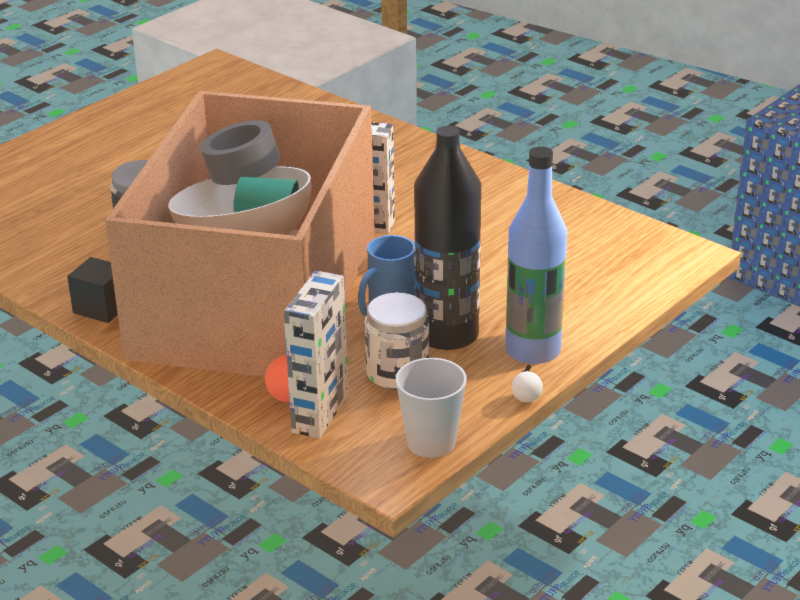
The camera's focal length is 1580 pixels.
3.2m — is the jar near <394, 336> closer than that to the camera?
Yes
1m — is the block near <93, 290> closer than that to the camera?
No
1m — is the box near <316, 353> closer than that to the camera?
No
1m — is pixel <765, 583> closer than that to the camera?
No
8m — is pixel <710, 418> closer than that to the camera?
Yes
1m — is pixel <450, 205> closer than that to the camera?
No
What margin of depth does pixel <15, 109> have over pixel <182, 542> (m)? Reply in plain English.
In this image, pixel <15, 109> is behind pixel <182, 542> by roughly 1.56m.
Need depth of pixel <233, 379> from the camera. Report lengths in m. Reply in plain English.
Measured from the camera, pixel <233, 379> is 2.10m away.
